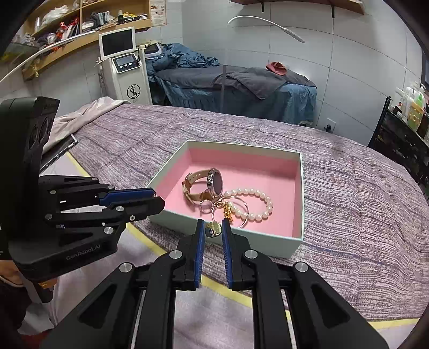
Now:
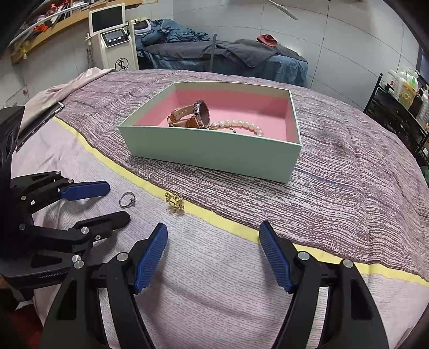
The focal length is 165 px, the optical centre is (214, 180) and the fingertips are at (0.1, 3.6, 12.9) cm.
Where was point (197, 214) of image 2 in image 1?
[211, 287]
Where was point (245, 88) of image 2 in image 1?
[256, 150]
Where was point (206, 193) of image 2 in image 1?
[219, 269]
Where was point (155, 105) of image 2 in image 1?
[170, 168]
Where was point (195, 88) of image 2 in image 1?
[207, 147]
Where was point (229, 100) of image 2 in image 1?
[241, 162]
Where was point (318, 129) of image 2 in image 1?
[326, 189]
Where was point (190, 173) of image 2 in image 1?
[205, 249]
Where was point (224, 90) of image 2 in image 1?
[236, 152]
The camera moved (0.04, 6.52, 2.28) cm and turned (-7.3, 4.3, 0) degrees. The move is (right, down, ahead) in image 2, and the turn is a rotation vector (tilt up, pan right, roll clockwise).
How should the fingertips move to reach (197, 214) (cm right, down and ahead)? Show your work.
Same point in image 1: (211, 287)
Lens distortion: too large to triangulate
Estimated depth ≈ 14.0 cm
Right of the camera = (x - centre x) × depth / focal length = (197 - 214) × 14.0 / 165 = -1.4 cm
Down from the camera = (y - centre y) × depth / focal length = (214 - 180) × 14.0 / 165 = 2.9 cm
From the fingertips = (right, down, depth) - fingertips = (-1.4, 2.9, 14.0) - (0.1, 3.6, 12.9) = (-1.5, -0.7, 1.1) cm
Would closing now pinch that exact spot? maybe
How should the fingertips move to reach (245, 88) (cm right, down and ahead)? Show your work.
Same point in image 1: (256, 150)
Lens distortion: too large to triangulate
Estimated depth ≈ 22.3 cm
Right of the camera ≈ 4.8 cm
Down from the camera ≈ -14.3 cm
From the fingertips = (right, down, depth) - fingertips = (4.8, -14.3, 22.3) - (0.1, 3.6, 12.9) = (4.7, -17.9, 9.4) cm
Would closing now pinch that exact spot? no
